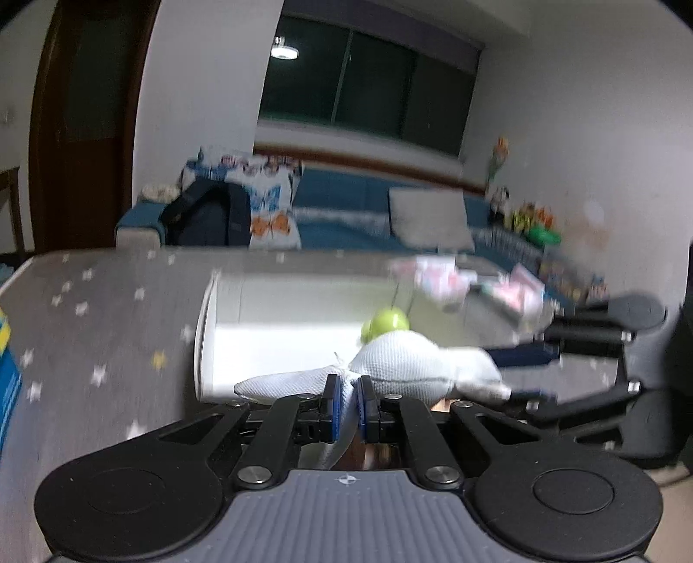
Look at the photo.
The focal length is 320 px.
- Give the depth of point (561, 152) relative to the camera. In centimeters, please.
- 187.8 cm
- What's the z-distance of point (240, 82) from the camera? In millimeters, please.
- 1530 mm
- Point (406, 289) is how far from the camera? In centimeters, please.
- 45.1 cm
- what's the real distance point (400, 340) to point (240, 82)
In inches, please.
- 80.4 in
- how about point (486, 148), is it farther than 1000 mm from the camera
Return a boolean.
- true
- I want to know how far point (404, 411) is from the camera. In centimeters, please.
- 9.6 cm
